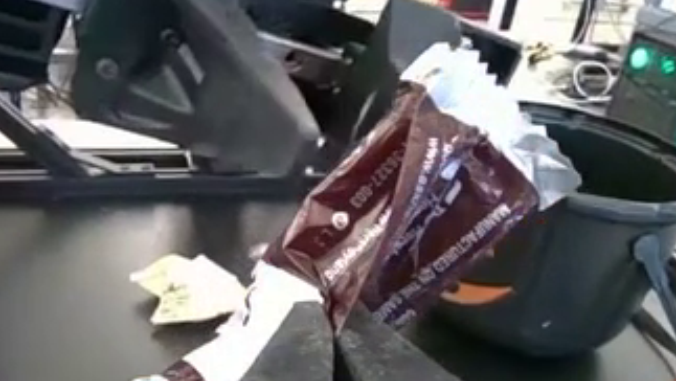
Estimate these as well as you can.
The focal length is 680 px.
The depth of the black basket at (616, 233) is 41.0 cm.
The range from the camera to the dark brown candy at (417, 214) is 11.9 cm.
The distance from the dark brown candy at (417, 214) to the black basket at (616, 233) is 32.6 cm.
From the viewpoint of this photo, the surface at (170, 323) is 45.7 cm away.
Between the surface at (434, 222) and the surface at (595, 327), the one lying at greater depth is the surface at (595, 327).
